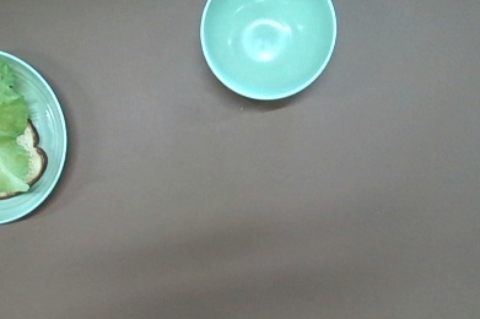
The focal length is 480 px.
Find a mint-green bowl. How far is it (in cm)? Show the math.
Position in the image: (269, 17)
Opposite edges: (200, 30), (335, 30)
Span in pixels = 335 - 200 = 135 px
Actual span ~ 13.5 cm
Distance = focal length * actual span / span in pixels = 480 * 13.5 / 135 = 48.0 cm
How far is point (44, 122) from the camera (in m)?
0.55
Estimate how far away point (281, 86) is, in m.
0.50
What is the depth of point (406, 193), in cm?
53.4
